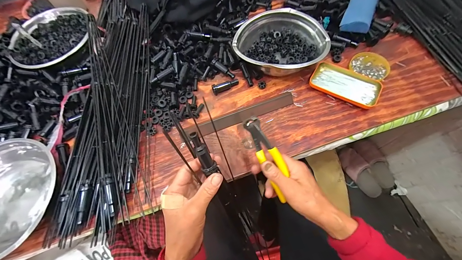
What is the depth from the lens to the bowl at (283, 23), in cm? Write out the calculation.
Edge pixels: (232, 42), (330, 42)
Real size across the view: about 23.8 cm
Size in pixels = 330 - 232 = 98 px
Focal length: about 200 px
Depth = focal length * real size / size in pixels = 200 * 23.8 / 98 = 48.6 cm
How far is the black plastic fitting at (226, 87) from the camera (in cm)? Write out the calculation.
Edge pixels: (212, 91), (238, 79)
Real size across the view: about 6.7 cm
Size in pixels = sqrt((238 - 212)^2 + (91 - 79)^2) = 29 px
Depth = focal length * real size / size in pixels = 200 * 6.7 / 29 = 46.2 cm
